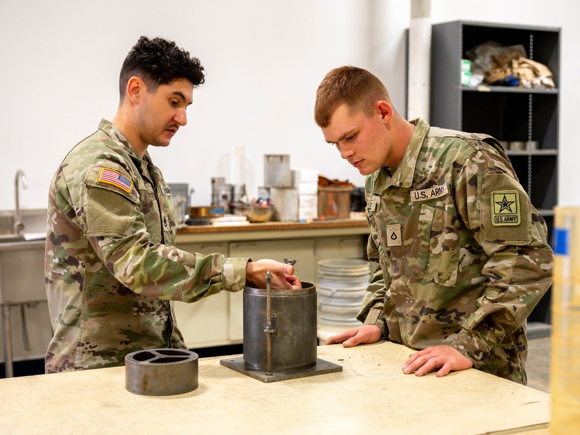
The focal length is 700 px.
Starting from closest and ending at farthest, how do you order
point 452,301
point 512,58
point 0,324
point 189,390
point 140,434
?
1. point 140,434
2. point 189,390
3. point 452,301
4. point 0,324
5. point 512,58

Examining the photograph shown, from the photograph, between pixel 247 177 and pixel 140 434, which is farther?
pixel 247 177

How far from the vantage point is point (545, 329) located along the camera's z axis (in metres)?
5.96

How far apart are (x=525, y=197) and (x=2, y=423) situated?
1.49 metres

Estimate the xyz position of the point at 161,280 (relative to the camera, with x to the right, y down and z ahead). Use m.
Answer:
(-0.35, 0.17, 1.91)

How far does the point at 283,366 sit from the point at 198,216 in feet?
9.45

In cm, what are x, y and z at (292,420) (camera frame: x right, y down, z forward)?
(1, 46, 158)

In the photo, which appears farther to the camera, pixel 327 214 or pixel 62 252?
pixel 327 214

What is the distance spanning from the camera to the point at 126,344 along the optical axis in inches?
83.7

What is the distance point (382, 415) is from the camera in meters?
1.61

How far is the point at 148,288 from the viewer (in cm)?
191

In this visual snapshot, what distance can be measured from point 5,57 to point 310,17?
2290mm

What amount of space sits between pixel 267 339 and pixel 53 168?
3.30m

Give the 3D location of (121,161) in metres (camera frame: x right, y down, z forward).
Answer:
(-0.49, -0.16, 2.05)

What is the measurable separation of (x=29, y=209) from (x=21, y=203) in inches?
2.7

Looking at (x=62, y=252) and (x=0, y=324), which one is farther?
(x=0, y=324)

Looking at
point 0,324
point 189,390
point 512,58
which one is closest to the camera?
point 189,390

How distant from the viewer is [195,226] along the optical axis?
4479mm

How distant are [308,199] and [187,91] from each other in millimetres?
2686

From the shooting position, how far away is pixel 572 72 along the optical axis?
661 centimetres

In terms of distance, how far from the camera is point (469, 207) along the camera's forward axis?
2068 mm

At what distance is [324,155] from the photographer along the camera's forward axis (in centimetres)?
561

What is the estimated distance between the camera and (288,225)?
15.4 ft
